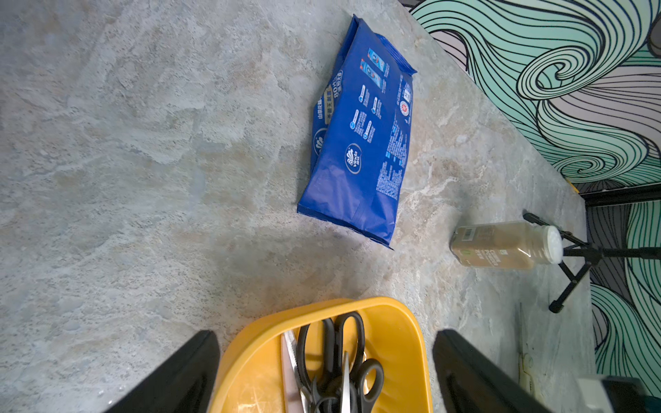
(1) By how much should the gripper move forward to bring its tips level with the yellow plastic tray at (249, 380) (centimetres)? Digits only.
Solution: 4.4
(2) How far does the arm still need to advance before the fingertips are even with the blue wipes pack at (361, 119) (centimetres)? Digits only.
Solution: 17.9
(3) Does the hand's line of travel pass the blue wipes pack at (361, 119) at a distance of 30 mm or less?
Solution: no
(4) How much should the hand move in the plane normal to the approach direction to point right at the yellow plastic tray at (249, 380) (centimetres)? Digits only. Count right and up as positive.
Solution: (-6.0, -10.6)
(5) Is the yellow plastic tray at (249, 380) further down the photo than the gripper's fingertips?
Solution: yes
